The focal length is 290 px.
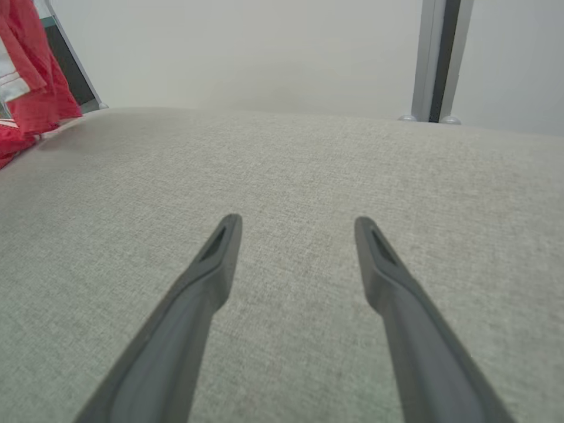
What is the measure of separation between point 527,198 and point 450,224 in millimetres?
56

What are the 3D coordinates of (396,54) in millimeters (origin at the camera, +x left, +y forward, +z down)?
(-207, 503, -285)

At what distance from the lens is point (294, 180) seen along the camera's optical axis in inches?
8.55

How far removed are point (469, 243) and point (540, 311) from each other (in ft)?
0.14

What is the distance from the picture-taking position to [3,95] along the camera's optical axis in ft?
1.07

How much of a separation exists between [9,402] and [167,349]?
0.13 m

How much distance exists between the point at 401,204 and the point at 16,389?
0.22m

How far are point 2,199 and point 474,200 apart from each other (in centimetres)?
40.8

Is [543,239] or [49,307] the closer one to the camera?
[543,239]

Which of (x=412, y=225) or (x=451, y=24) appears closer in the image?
(x=412, y=225)

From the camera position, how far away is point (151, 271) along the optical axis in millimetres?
172

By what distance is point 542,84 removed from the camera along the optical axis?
419 millimetres

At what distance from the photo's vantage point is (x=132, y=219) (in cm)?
21.4

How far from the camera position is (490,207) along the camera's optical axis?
0.16 metres

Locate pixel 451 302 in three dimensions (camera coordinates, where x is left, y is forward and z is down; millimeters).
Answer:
(-76, 124, 41)

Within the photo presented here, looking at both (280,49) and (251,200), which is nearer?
(251,200)

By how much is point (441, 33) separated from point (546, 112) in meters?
0.22

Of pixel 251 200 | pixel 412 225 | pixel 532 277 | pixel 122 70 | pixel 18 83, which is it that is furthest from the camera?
pixel 122 70

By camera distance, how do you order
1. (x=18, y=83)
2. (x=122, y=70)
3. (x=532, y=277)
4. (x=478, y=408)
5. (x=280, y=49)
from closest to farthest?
1. (x=478, y=408)
2. (x=532, y=277)
3. (x=18, y=83)
4. (x=280, y=49)
5. (x=122, y=70)

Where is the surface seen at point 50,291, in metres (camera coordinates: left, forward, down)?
(0.137, 0.175, 0.047)

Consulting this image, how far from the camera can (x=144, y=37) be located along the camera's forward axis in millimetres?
738

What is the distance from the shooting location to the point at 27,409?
0.12 meters

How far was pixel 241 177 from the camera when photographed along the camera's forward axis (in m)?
0.23
